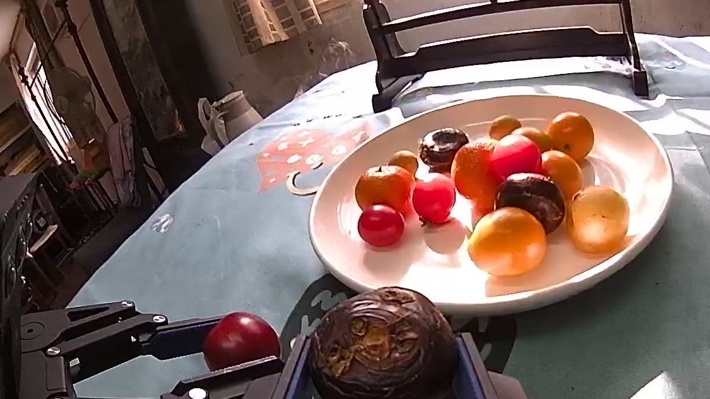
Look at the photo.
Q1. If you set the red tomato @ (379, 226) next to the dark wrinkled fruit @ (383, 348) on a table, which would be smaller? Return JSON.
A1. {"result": "red tomato"}

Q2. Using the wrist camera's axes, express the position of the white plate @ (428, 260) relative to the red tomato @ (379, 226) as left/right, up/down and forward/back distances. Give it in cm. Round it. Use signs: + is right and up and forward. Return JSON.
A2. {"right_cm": 3, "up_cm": -2, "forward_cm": -1}

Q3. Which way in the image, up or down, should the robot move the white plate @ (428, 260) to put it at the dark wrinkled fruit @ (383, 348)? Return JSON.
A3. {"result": "down"}

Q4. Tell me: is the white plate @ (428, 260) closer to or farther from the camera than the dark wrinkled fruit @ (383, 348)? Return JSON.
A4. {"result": "farther"}

